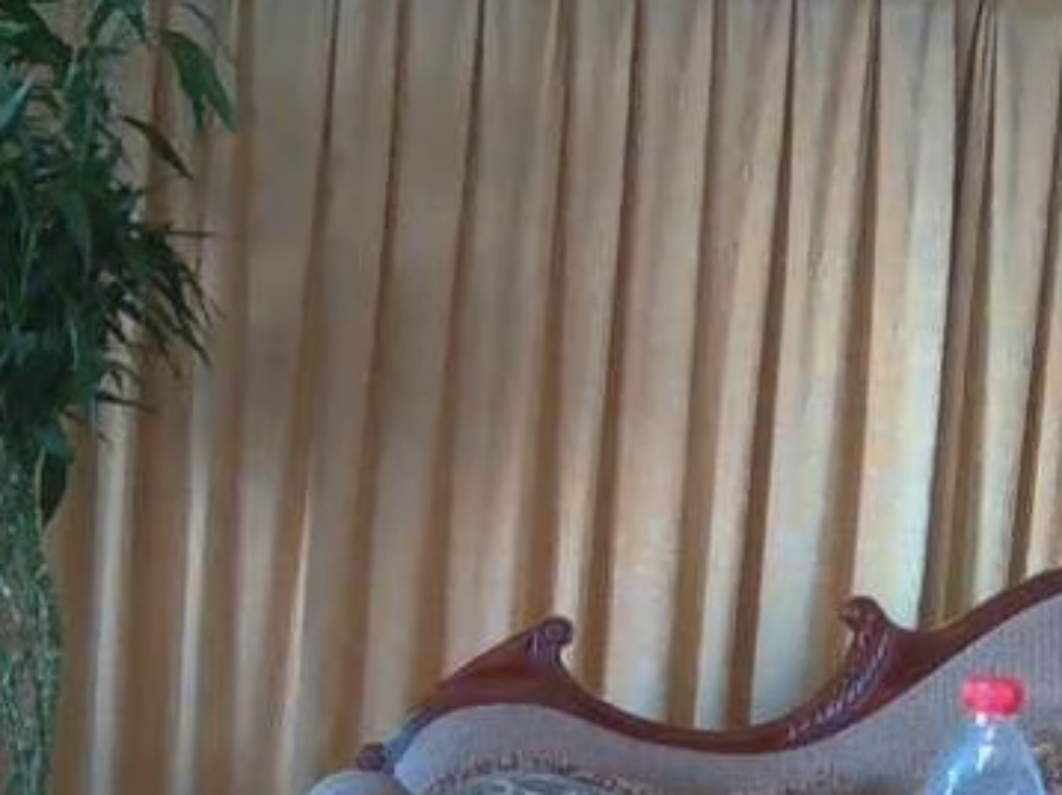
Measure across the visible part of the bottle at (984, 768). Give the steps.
True size ≈ 5.5 cm
Opposite edges: (939, 760), (1041, 778)
Apparent size = √((1041 - 939)² + (778 - 760)²) = 104 px
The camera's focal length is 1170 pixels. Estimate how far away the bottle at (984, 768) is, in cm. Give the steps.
Depth = focal length · true size / apparent size = 1170 · 5.5 / 104 = 61.9 cm
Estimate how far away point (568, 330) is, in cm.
266.3
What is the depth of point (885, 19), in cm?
259.0
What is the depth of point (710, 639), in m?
2.683
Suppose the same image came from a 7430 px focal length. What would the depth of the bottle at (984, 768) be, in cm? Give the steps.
Depth = focal length · true size / apparent size = 7430 · 5.5 / 104 = 392.9 cm
